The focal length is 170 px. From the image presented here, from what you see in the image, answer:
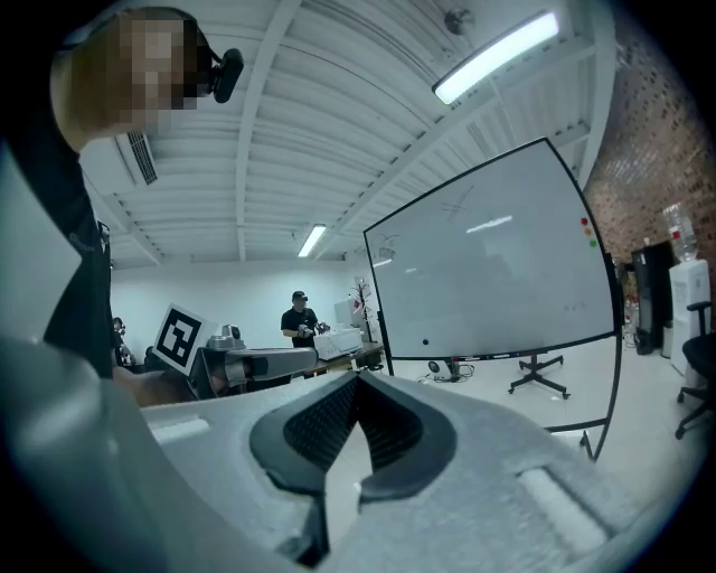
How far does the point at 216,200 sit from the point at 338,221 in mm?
2038

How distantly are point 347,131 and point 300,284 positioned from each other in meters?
3.17

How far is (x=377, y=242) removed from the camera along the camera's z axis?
1.09 m

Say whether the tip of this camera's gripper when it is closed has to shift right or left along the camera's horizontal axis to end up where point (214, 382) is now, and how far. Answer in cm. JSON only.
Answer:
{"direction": "left", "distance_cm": 16.0}

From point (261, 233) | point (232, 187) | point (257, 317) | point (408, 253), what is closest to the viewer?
point (408, 253)

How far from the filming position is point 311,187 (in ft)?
6.83

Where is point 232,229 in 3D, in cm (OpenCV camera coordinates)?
(-218.0, -99.2, 243.0)

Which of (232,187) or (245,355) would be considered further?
(232,187)

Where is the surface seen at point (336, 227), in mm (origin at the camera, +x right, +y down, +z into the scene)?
(-442, -1162, 3159)

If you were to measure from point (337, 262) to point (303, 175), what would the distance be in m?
2.83

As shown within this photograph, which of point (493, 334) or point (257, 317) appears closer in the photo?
point (493, 334)

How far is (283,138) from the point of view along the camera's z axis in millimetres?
1270

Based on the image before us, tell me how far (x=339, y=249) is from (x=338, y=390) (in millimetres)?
4449

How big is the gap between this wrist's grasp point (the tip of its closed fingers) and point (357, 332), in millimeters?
1824

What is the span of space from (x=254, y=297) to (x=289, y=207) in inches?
78.90

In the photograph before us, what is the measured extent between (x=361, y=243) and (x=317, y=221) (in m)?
1.57

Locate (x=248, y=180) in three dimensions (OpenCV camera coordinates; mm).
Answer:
(-1344, -1307, 1650)

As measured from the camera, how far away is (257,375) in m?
0.16

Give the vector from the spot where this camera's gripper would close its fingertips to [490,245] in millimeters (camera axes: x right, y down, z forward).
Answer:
(598, -242, 531)

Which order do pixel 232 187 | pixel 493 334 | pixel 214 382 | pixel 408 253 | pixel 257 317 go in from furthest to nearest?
pixel 257 317, pixel 232 187, pixel 408 253, pixel 493 334, pixel 214 382

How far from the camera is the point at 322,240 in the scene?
360.5cm

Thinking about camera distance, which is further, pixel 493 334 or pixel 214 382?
pixel 493 334

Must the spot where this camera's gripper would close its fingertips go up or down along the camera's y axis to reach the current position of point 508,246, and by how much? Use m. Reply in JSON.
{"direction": "up", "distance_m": 0.230}

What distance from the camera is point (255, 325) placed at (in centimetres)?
309.1

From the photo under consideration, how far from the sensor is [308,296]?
3.87 m

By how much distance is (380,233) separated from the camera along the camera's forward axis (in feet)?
3.51

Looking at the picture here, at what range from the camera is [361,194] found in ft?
8.01
